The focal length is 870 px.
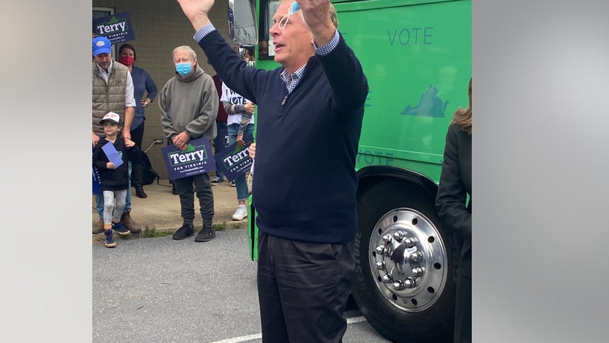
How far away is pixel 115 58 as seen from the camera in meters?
12.7

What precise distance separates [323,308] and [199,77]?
6009 mm

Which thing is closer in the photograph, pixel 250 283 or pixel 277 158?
pixel 277 158

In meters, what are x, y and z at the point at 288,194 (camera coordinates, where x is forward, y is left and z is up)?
(3.14, 0.06, -0.08)

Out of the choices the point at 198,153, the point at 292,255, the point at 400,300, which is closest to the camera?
the point at 292,255

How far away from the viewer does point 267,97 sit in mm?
3339

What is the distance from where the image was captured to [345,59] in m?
2.72

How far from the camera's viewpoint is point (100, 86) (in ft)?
28.9

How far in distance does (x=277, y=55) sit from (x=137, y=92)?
8.47 metres

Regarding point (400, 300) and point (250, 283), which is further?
point (250, 283)

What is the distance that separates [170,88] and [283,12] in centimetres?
587

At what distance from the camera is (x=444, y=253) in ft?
15.6

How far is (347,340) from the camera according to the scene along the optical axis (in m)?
5.45

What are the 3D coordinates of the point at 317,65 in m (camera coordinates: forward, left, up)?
(3.15, -0.05, 0.38)

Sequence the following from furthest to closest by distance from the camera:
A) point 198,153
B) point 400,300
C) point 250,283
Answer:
point 198,153 → point 250,283 → point 400,300

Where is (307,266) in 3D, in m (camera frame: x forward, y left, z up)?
(3.11, -0.01, -0.34)

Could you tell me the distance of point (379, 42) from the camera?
17.0 feet

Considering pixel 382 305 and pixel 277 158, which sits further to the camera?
pixel 382 305

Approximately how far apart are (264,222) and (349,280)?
15.0 inches

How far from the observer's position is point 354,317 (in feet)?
19.9

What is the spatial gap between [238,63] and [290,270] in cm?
101

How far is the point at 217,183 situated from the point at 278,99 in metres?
10.2

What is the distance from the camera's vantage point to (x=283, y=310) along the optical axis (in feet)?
10.5
